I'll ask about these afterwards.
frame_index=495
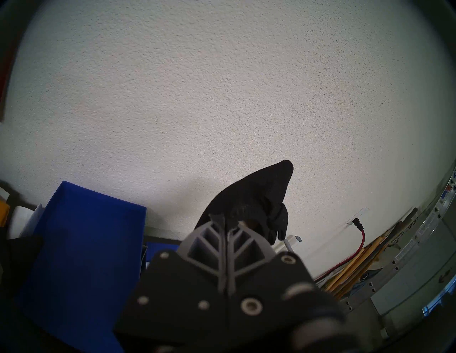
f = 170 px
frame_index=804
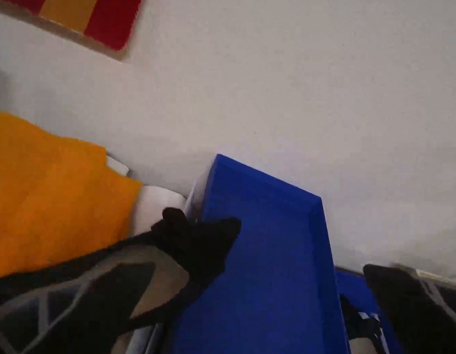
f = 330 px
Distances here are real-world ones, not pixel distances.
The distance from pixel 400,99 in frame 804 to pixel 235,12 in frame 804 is 0.219 m.
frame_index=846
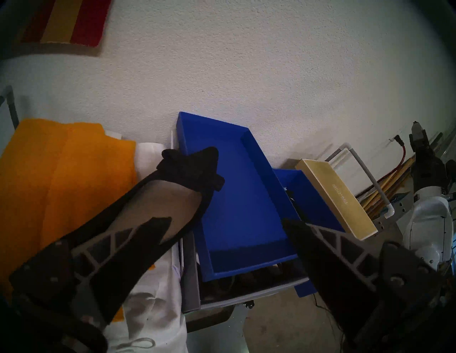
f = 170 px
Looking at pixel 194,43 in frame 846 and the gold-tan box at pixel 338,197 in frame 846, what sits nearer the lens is pixel 194,43 in frame 846.
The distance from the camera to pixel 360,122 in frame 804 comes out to 0.403 m.
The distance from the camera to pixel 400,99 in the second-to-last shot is 0.376 m.
